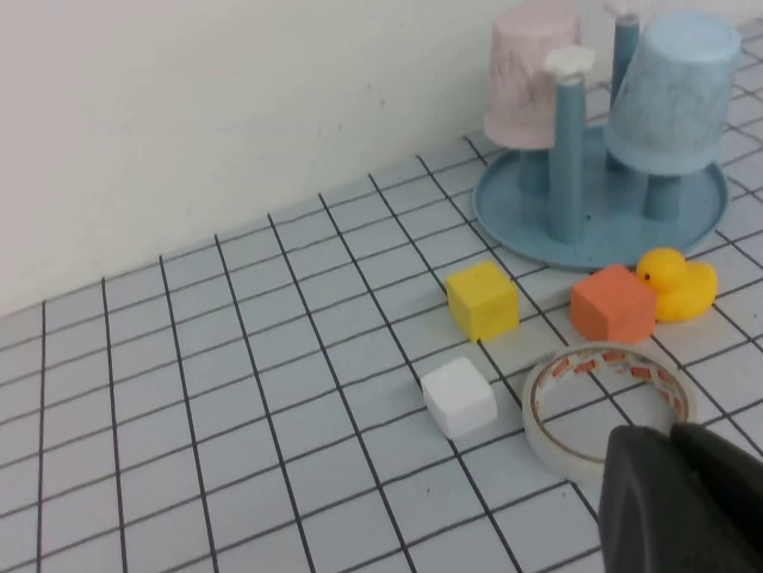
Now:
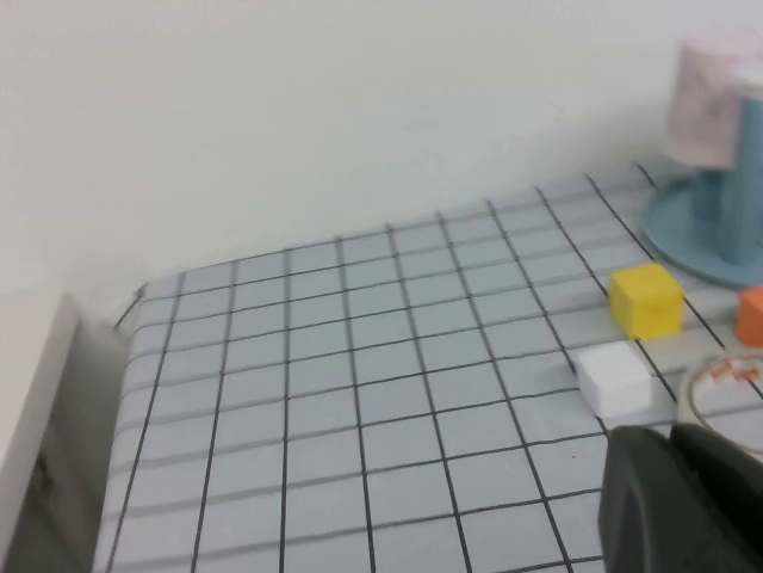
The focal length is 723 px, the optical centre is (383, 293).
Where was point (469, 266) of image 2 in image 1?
[306, 277]
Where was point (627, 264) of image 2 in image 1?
[464, 256]
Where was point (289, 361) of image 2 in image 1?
[116, 424]
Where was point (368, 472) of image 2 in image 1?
[217, 550]
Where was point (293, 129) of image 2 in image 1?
[84, 150]
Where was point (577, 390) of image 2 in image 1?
[426, 411]
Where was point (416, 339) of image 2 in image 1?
[257, 374]
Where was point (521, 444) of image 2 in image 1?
[375, 485]
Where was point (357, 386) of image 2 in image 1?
[196, 443]
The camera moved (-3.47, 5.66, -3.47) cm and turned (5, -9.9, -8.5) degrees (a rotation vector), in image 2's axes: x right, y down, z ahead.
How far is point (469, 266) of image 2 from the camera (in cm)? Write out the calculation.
Same point in image 1: (306, 277)
Lens distortion: small
Without the rotation = (306, 277) rotated by (-5, 9.9, 8.5) degrees = (429, 338)
Disparity in y = 338 − 266 = 72 px
Pixels from centre = 338 − 293 = 45 px
Depth = (focal length × move down − pixels from centre × move ahead) ÷ disparity = (723 × 5.66 − 45 × (-3.47)) ÷ 72 = (4092.18 − (-156.15)) ÷ 72 = 4248.33 ÷ 72 = 59.0 cm
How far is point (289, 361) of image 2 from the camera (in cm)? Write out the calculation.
Same point in image 1: (116, 424)
Lens distortion: small
Without the rotation = (116, 424) rotated by (-5, 9.9, 8.5) degrees = (227, 451)
Disparity in y = 451 − 361 = 90 px
Pixels from centre = 451 − 293 = 158 px
Depth = (focal length × move down − pixels from centre × move ahead) ÷ disparity = (723 × 5.66 − 158 × (-3.47)) ÷ 90 = (4092.18 − (-548.26)) ÷ 90 = 4640.44 ÷ 90 = 51.6 cm
